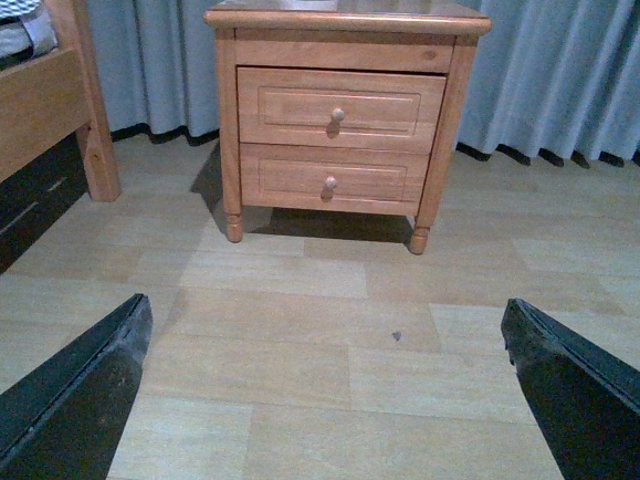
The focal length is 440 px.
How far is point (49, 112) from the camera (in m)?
0.816
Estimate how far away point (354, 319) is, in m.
0.800
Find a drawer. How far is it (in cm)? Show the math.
Position in the image: (290, 106)
Opposite edges: (239, 105), (438, 115)
Span in the image = √((438 - 239)² + (115 - 105)²) = 199 px
Physical span ≈ 36.0 cm
Depth = focal length × physical span / span in the image = 440 × 36.0 / 199 = 79.6 cm
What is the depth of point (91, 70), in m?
0.945
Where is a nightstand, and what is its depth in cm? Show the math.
Position in the image: (344, 90)
Opposite edges: (220, 111), (456, 127)
Span in the image = √((456 - 220)² + (127 - 111)²) = 237 px
Physical span ≈ 43.0 cm
Depth = focal length × physical span / span in the image = 440 × 43.0 / 237 = 79.8 cm
